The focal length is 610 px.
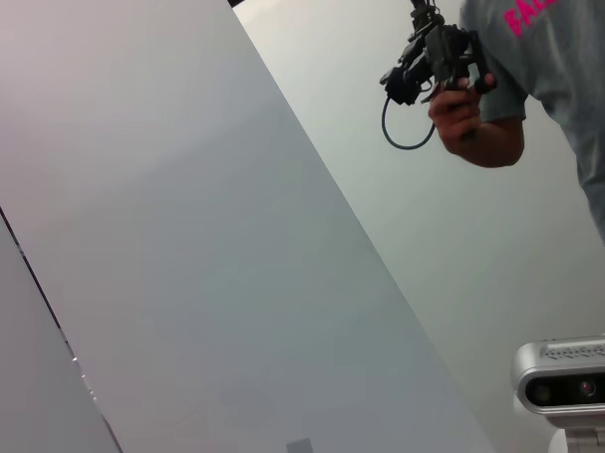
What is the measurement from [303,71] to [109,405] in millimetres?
1413

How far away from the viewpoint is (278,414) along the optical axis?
76.8 centimetres

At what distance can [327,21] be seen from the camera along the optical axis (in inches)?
77.69

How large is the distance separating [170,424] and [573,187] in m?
1.440

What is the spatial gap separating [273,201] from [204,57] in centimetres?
21.4

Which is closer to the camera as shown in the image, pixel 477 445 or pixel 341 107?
pixel 477 445

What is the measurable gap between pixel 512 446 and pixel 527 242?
0.592m

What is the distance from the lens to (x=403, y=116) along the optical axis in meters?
2.003

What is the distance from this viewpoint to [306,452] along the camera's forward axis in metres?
0.761

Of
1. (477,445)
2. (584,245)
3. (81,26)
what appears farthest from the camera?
(584,245)

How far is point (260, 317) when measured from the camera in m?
0.778

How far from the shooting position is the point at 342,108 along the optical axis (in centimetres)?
193.1

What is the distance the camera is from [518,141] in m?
1.062

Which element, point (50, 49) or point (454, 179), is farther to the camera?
point (454, 179)

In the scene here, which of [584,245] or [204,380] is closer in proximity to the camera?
[204,380]

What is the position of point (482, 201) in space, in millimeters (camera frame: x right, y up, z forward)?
(539, 74, 1831)

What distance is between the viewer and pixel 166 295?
79.3 centimetres

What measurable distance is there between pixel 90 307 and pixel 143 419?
0.534 feet

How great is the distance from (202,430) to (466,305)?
120.5cm

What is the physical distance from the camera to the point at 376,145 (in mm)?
1902

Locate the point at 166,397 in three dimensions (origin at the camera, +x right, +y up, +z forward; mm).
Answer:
(-175, -222, 785)

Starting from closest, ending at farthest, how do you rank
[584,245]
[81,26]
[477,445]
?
1. [477,445]
2. [81,26]
3. [584,245]

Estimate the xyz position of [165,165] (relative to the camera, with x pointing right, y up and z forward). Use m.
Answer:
(-0.181, 0.081, 0.803)
